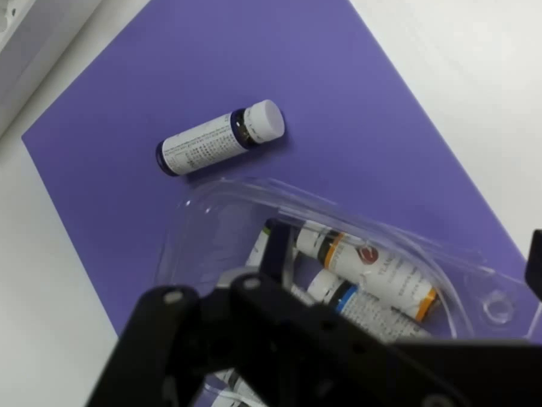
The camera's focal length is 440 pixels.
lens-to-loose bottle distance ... 0.26 m.
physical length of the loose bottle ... 0.08 m.
